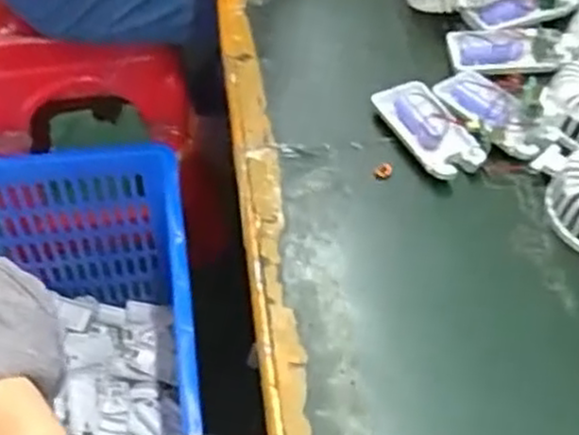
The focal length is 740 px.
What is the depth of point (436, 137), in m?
0.55
